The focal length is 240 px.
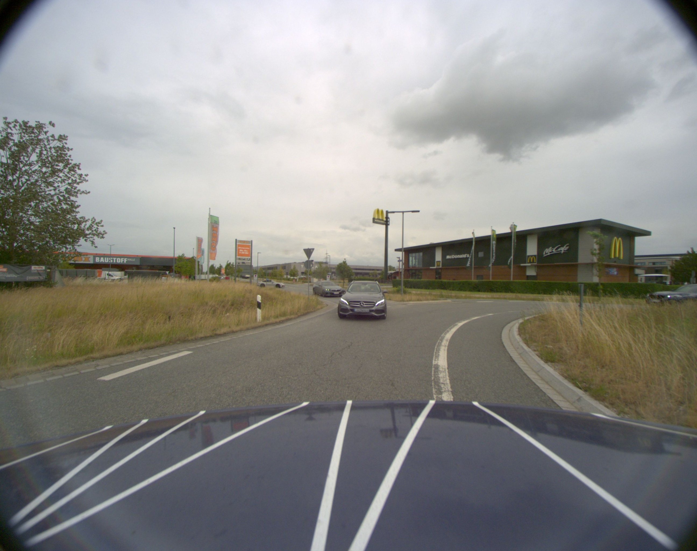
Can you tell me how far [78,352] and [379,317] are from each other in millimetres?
8727

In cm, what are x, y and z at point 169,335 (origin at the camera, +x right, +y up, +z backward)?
(-496, -158, -671)

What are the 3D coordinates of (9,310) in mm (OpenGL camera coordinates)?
(-9600, -893, -6900)

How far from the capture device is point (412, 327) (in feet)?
27.8

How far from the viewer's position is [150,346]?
5.85m

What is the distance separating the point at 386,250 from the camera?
2648 inches

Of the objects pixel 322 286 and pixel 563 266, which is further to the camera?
pixel 563 266

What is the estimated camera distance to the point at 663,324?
19.5 ft

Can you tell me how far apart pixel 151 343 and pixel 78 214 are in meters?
16.2

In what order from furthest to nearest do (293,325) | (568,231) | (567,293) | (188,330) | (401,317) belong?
(568,231) → (567,293) → (401,317) → (293,325) → (188,330)

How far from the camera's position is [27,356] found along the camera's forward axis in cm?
506

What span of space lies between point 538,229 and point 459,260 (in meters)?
15.6

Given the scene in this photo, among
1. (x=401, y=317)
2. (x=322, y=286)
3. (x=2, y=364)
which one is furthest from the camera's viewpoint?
(x=322, y=286)

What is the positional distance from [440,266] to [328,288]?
38.8m

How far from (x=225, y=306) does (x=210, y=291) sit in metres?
2.86

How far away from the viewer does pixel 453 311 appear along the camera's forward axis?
1266 cm

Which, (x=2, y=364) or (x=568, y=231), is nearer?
(x=2, y=364)

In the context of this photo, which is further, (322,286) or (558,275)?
(558,275)

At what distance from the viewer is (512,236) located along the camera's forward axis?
40.1m

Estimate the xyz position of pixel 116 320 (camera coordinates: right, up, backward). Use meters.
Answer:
(-7.38, -1.35, -7.75)

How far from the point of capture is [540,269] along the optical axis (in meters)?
36.9

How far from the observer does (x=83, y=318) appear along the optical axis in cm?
646

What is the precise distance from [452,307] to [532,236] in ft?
109
